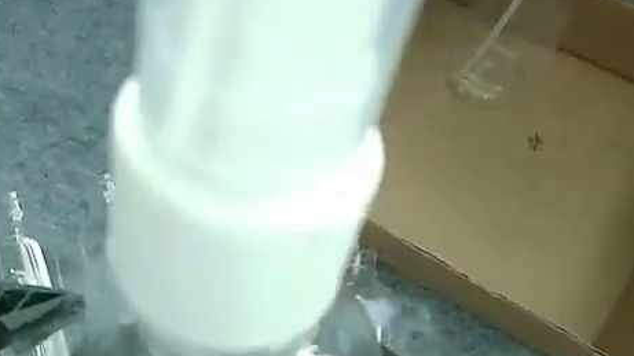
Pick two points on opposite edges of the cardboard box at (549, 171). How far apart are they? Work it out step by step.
Physical span ≈ 16.0 cm
Edge pixels: (488, 319), (621, 0)
Span in the image = sqrt((621 - 488)^2 + (319 - 0)^2) = 346 px
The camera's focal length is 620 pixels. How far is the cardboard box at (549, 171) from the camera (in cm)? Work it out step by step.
Depth = focal length * physical span / span in the image = 620 * 16.0 / 346 = 28.7 cm
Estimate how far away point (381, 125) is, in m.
0.30
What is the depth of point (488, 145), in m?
0.30
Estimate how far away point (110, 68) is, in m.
0.32
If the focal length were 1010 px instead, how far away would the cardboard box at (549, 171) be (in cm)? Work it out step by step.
Depth = focal length * physical span / span in the image = 1010 * 16.0 / 346 = 46.7 cm
